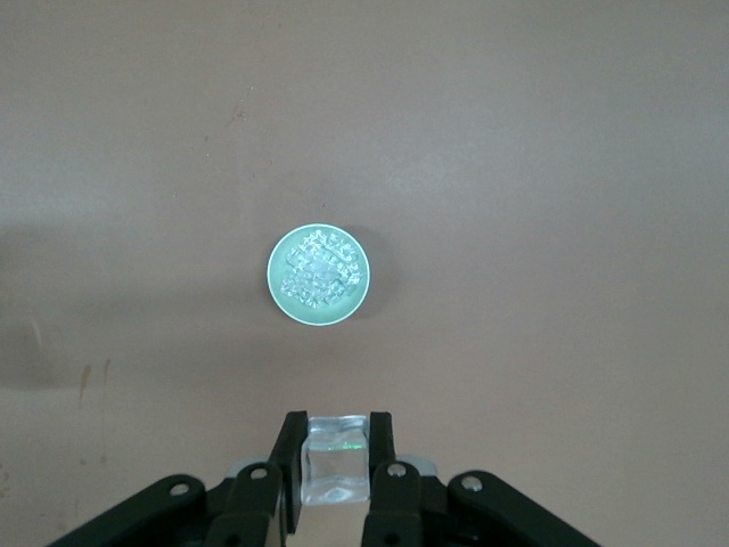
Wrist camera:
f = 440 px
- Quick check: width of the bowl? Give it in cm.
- 13.6 cm.
